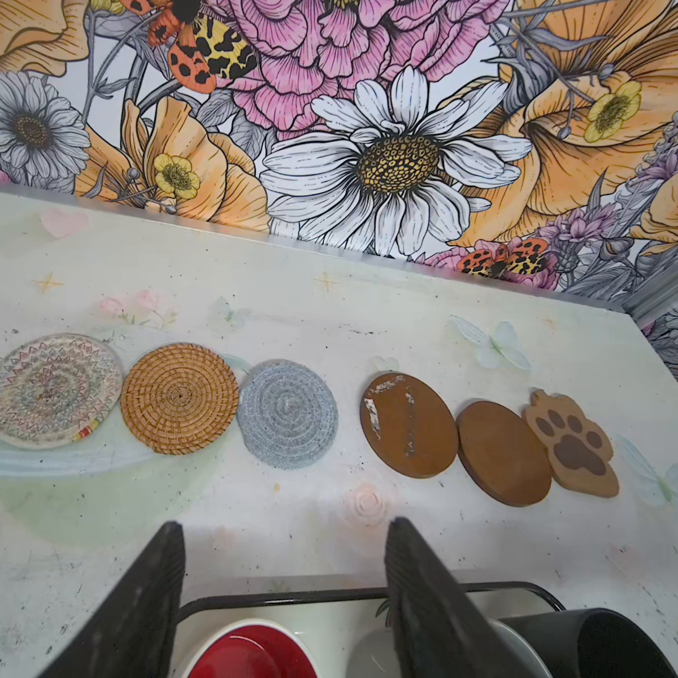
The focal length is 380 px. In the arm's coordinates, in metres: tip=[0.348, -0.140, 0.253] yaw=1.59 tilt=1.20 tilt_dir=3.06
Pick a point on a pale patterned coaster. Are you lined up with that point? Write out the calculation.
Pale patterned coaster: pixel (53, 390)
Going straight down, the gripper lands at: (197, 633)
Error right in the image ~ -0.147 m
Error up in the image ~ 0.159 m
Image right, in the arm's axes = (cos(yaw), sin(yaw)) = (cos(1.59), sin(1.59)) = (-0.019, 1.000)
Image up, in the arm's axes = (-sin(yaw), cos(yaw)) = (-1.000, -0.019)
Move = error right * image right + error up * image up = -0.147 * (-0.019, 1.000) + 0.159 * (-1.000, -0.019) = (-0.156, -0.150) m
Target = tip + move = (0.348, -0.140) + (-0.156, -0.150) = (0.192, -0.290) m
Distance to move = sqrt((-0.156)**2 + (-0.150)**2) = 0.216 m
Lined up (within 0.02 m)? 0.216 >= 0.02, so no
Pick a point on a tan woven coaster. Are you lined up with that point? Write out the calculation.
Tan woven coaster: pixel (178, 397)
Going straight down, the gripper lands at: (197, 633)
Error right in the image ~ -0.041 m
Error up in the image ~ 0.168 m
Image right, in the arm's axes = (cos(yaw), sin(yaw)) = (cos(1.59), sin(1.59)) = (-0.019, 1.000)
Image up, in the arm's axes = (-sin(yaw), cos(yaw)) = (-1.000, -0.019)
Move = error right * image right + error up * image up = -0.041 * (-0.019, 1.000) + 0.168 * (-1.000, -0.019) = (-0.167, -0.044) m
Target = tip + move = (0.348, -0.140) + (-0.167, -0.044) = (0.181, -0.184) m
Distance to move = sqrt((-0.167)**2 + (-0.044)**2) = 0.173 m
Lined up (within 0.02 m)? 0.173 >= 0.02, so no
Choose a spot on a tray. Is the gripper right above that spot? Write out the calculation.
Tray: pixel (287, 600)
Going straight down, the gripper lands at: (197, 633)
Error right in the image ~ 0.062 m
Error up in the image ~ 0.018 m
Image right, in the arm's axes = (cos(yaw), sin(yaw)) = (cos(1.59), sin(1.59)) = (-0.019, 1.000)
Image up, in the arm's axes = (-sin(yaw), cos(yaw)) = (-1.000, -0.019)
Move = error right * image right + error up * image up = 0.062 * (-0.019, 1.000) + 0.018 * (-1.000, -0.019) = (-0.019, 0.062) m
Target = tip + move = (0.348, -0.140) + (-0.019, 0.062) = (0.329, -0.078) m
Distance to move = sqrt((-0.019)**2 + 0.062**2) = 0.065 m
Lined up (within 0.02 m)? 0.065 >= 0.02, so no
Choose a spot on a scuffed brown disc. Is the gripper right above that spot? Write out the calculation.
Scuffed brown disc: pixel (407, 425)
Going straight down, the gripper lands at: (197, 633)
Error right in the image ~ 0.196 m
Error up in the image ~ 0.166 m
Image right, in the arm's axes = (cos(yaw), sin(yaw)) = (cos(1.59), sin(1.59)) = (-0.019, 1.000)
Image up, in the arm's axes = (-sin(yaw), cos(yaw)) = (-1.000, -0.019)
Move = error right * image right + error up * image up = 0.196 * (-0.019, 1.000) + 0.166 * (-1.000, -0.019) = (-0.170, 0.193) m
Target = tip + move = (0.348, -0.140) + (-0.170, 0.193) = (0.178, 0.053) m
Distance to move = sqrt((-0.170)**2 + 0.193**2) = 0.257 m
Lined up (within 0.02 m)? 0.257 >= 0.02, so no
